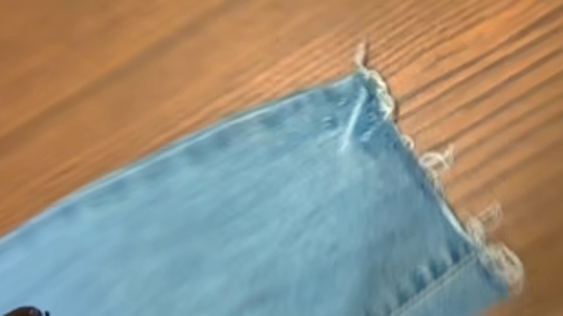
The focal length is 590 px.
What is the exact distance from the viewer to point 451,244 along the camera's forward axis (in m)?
0.259

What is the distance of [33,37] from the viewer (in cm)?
32.4

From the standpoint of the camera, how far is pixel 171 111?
299 millimetres

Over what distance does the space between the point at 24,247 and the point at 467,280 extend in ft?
0.723

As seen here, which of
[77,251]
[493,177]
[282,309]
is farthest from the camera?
[77,251]

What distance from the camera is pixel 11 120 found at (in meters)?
0.323

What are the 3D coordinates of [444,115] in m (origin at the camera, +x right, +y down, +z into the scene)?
(0.074, -0.020, 0.264)

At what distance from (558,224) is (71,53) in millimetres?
254

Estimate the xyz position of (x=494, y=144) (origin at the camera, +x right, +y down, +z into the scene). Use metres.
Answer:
(0.096, -0.006, 0.257)

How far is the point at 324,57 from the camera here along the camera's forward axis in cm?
28.1

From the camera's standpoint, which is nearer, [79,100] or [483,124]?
[483,124]

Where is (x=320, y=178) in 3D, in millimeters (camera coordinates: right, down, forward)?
(19, 9, 276)

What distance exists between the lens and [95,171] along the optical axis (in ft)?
1.008

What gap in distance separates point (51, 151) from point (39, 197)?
0.079ft

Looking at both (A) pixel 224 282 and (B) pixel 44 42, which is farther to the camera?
(B) pixel 44 42

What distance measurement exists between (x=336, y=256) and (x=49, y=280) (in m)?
0.147

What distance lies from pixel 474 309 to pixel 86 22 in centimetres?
24.0

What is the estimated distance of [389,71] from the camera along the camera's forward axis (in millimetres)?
272

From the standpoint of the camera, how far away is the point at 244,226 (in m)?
0.284

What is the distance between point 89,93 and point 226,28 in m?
0.080

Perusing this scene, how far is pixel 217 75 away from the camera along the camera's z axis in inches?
11.59

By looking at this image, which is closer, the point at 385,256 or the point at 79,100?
the point at 385,256

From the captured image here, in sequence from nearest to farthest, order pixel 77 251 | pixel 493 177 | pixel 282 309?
pixel 493 177
pixel 282 309
pixel 77 251
